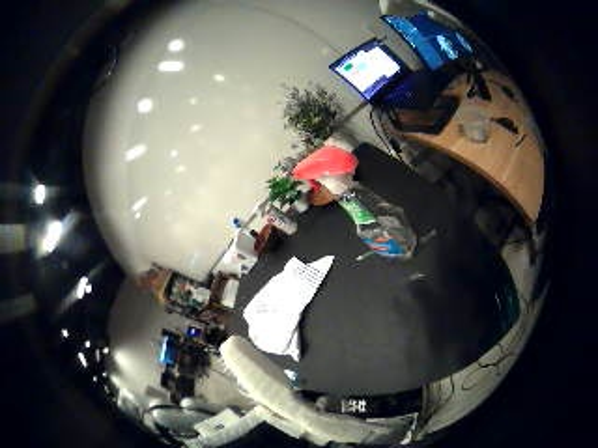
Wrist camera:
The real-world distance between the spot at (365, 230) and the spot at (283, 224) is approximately 485 millimeters.
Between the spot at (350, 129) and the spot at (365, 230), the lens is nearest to the spot at (365, 230).
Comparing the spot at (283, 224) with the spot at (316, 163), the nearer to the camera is the spot at (316, 163).
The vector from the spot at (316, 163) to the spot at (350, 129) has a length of 697 millimeters.
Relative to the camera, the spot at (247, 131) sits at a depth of 663 millimeters.
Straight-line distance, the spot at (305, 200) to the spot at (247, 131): 497 millimeters.
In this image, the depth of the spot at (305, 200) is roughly 683 millimeters.
